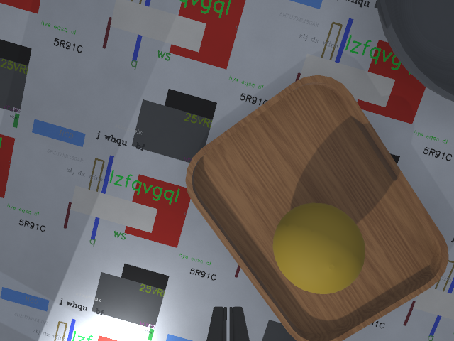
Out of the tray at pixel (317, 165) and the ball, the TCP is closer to the ball.
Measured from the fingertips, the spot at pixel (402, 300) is 205 millimeters away.
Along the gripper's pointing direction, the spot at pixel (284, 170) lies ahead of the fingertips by 134 millimeters.
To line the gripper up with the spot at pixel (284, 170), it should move 48 millimeters right and 50 millimeters up.
